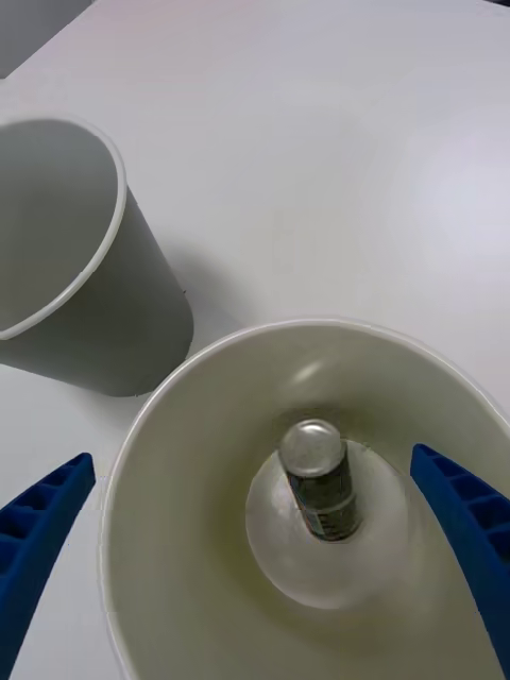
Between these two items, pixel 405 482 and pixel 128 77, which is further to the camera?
pixel 128 77

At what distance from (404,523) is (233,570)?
15.9cm

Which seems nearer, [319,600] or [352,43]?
[319,600]

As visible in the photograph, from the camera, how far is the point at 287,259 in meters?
0.506

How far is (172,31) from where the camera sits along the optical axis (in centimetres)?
72.8

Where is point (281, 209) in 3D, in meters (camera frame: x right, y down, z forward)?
(0.039, -0.171, 0.535)

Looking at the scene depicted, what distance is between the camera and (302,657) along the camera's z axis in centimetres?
28.1

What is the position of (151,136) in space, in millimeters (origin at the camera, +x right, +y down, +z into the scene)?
(-152, -317, 634)

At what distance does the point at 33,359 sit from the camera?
1.012 feet

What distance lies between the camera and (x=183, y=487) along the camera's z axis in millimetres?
275

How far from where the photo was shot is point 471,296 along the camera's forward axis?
0.448 m

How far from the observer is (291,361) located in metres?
0.261

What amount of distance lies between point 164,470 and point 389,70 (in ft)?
2.082

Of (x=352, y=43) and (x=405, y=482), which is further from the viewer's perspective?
(x=352, y=43)

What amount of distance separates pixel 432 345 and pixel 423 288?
0.068 meters

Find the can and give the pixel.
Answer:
(317,478)

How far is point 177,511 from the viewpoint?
26.9 cm

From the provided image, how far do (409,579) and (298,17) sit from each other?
0.803 metres
